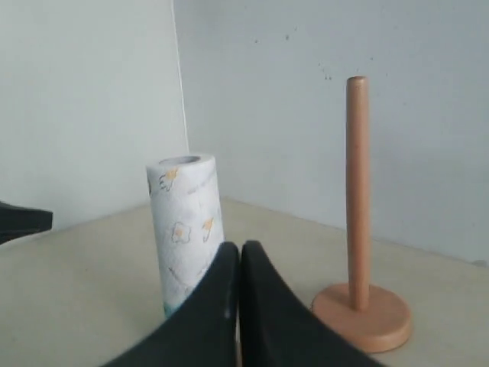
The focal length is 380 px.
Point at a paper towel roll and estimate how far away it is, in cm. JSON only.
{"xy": [182, 183], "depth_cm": 41.0}
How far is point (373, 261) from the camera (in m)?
0.684
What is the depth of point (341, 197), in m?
0.802
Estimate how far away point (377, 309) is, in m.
0.514
